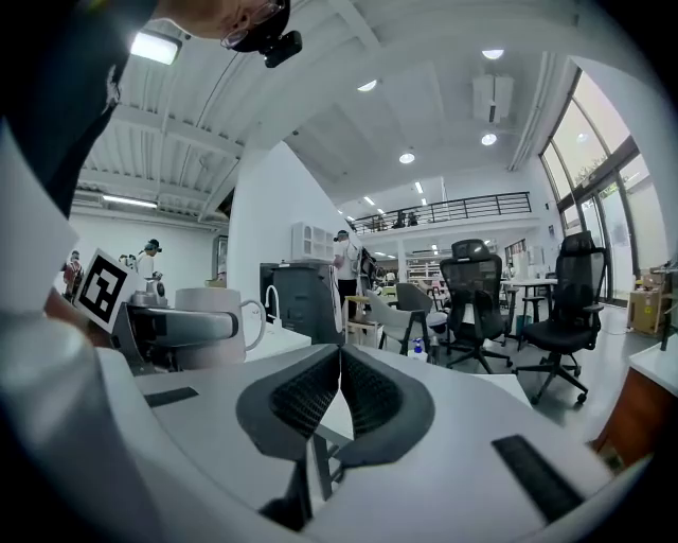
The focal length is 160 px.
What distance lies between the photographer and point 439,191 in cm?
616.6

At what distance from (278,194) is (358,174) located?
17.320 ft

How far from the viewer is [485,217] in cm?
400.1

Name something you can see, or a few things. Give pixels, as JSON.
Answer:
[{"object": "mug", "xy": [225, 351]}]

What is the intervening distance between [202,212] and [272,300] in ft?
10.573

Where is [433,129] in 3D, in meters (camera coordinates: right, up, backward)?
(3.064, 4.486, -3.789)

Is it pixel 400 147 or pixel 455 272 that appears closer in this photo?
pixel 455 272

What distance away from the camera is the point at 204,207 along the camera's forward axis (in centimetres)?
275.1

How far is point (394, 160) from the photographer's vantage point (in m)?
5.510

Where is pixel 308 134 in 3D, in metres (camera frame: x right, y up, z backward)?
(-1.045, 4.641, -4.564)

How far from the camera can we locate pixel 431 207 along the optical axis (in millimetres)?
5391

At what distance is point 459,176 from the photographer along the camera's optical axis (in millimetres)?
4611

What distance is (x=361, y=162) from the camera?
5943mm

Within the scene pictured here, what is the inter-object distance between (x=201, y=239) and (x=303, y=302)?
4.291 meters

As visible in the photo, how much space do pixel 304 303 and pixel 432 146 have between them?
6.650 meters

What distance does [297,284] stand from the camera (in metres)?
1.446

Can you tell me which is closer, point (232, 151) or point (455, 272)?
point (455, 272)

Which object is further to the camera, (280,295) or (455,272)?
(280,295)
